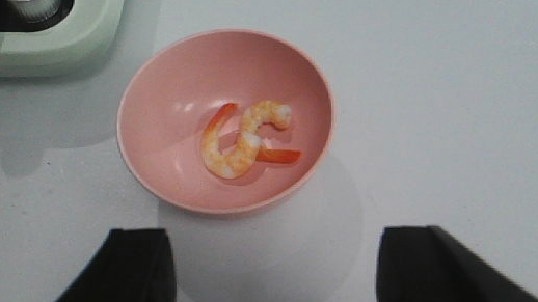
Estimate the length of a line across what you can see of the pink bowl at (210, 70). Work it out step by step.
Real size: about 13.1 cm
Opposite edges: (117, 122), (333, 122)
Size in pixels = 333 - 117 = 216 px
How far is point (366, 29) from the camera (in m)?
0.43
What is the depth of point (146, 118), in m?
0.34
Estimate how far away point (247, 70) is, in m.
0.36
